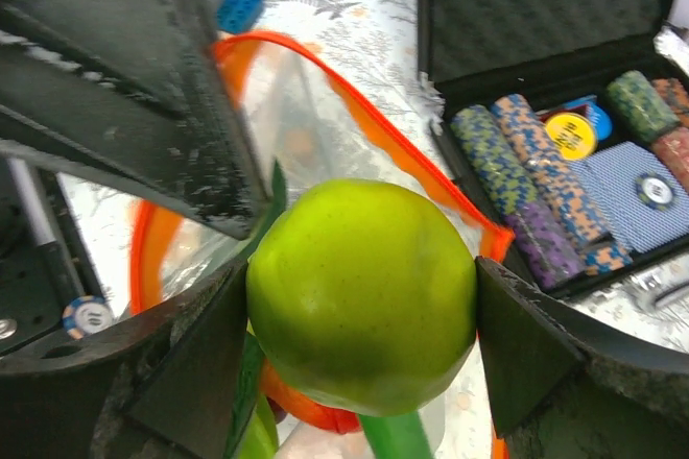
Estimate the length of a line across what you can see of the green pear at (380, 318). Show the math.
Physical size ≈ 6.4 cm
Opposite edges: (247, 269), (469, 352)
Apparent size = √((469 - 247)² + (352 - 269)²) = 237 px
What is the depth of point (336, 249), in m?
0.108
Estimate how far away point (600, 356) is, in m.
0.069
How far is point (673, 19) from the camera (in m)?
0.580
